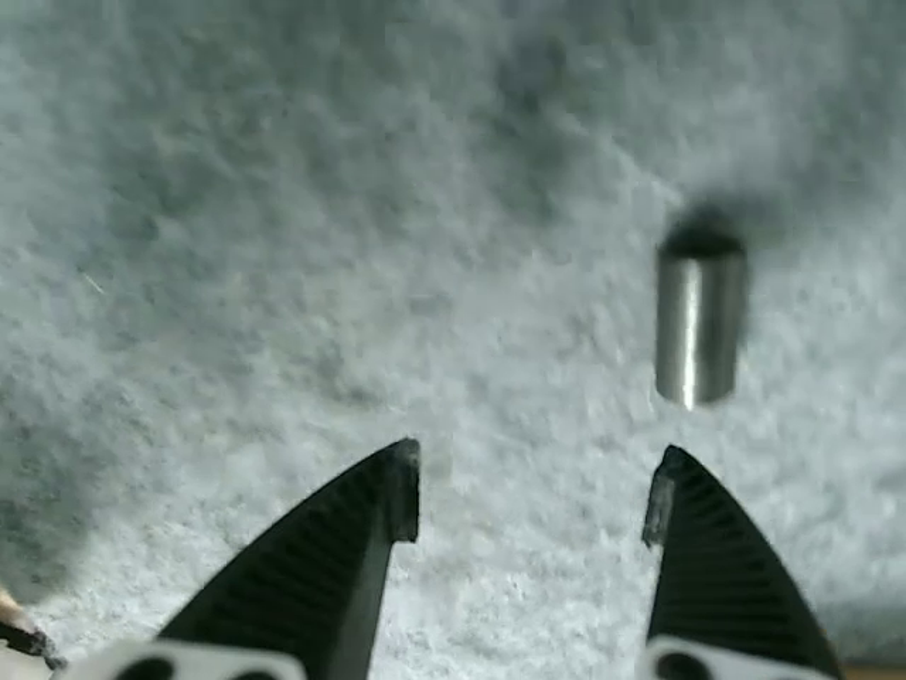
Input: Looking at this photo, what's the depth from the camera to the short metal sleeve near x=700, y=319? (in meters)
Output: approximately 0.134 meters
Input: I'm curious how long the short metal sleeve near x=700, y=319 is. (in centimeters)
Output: approximately 3.8 centimeters
